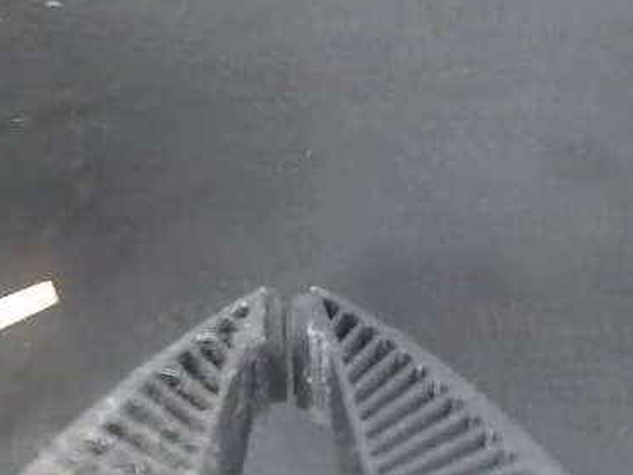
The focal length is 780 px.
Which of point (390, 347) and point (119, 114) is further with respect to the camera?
point (119, 114)

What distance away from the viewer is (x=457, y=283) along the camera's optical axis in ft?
0.539

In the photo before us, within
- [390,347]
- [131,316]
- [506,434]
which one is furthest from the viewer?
[131,316]

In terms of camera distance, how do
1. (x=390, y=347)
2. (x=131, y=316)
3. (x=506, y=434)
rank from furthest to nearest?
1. (x=131, y=316)
2. (x=390, y=347)
3. (x=506, y=434)

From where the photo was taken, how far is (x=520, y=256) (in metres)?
0.166

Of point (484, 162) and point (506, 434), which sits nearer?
point (506, 434)

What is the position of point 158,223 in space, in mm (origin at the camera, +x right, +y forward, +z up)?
(-33, 165, 3)

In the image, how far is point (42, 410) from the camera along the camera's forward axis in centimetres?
15.5

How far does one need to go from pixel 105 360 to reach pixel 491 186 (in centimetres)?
8.9

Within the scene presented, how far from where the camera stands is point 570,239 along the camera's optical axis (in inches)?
6.61

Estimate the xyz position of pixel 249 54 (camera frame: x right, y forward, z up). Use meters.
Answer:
(-0.015, 0.176, 0.042)

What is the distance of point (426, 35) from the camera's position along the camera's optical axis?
179 millimetres

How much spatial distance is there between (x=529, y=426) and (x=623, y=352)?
0.026 meters

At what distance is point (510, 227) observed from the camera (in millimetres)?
168

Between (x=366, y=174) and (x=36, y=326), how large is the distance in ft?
0.244

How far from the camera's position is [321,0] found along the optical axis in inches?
7.11

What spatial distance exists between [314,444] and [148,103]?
3.19 inches

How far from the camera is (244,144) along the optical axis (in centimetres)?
17.0

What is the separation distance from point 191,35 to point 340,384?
98 mm

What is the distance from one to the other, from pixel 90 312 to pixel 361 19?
0.089 meters

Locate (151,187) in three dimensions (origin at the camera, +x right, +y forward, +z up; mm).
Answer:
(-35, 167, 11)

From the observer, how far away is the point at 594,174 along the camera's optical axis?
0.172 metres
